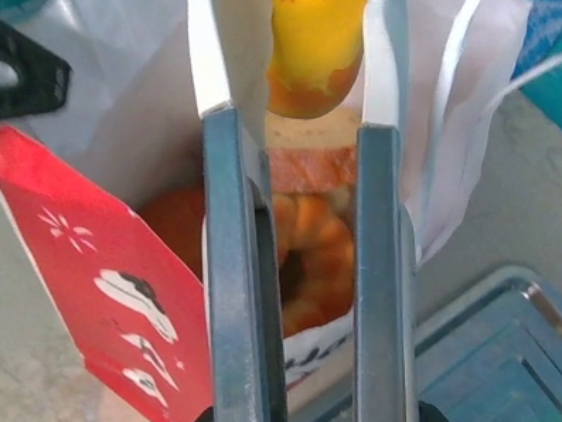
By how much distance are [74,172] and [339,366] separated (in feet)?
0.98

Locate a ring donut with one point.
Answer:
[312, 264]

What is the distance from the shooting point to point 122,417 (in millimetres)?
376

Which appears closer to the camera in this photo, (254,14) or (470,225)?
(254,14)

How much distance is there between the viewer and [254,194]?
0.305ft

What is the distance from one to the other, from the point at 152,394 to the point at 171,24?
21.6 cm

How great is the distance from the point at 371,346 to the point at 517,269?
451mm

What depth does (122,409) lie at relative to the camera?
1.239ft

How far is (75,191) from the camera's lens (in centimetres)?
17.0

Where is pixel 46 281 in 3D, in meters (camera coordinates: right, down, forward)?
(-0.106, 0.032, 0.253)

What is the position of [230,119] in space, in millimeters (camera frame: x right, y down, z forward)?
(-8, -15, 94)

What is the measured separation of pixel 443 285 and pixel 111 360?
0.28m

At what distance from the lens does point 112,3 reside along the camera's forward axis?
21.9cm

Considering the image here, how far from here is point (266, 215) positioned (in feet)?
0.32

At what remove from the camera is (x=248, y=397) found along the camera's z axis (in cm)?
7.7

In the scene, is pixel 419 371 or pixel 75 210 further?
pixel 419 371

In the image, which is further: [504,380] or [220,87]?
[504,380]

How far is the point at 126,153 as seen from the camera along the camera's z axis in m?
0.28

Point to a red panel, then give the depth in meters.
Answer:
(92, 283), 0.226 meters
